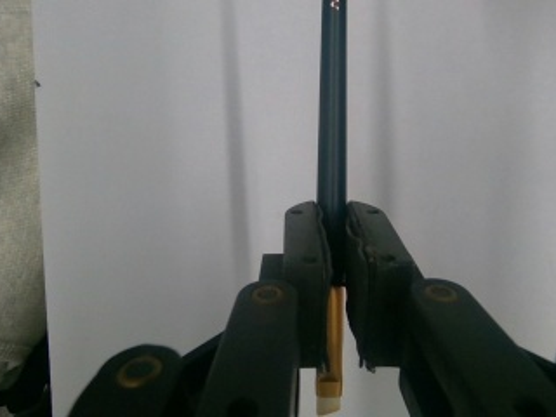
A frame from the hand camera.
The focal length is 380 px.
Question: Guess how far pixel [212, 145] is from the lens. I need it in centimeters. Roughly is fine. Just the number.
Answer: 19

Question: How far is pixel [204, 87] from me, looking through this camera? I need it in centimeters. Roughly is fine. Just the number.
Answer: 19

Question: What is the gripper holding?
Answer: a thin, dark stick-like object

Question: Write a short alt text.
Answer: A black robotic gripper holds a slim dark rod with a golden end over a pale surface.

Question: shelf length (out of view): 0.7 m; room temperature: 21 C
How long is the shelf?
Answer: 0.7 m

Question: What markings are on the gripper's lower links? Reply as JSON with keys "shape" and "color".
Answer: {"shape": "ring", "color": "gold"}

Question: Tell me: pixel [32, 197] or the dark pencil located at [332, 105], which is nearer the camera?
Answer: dark pencil located at [332, 105]

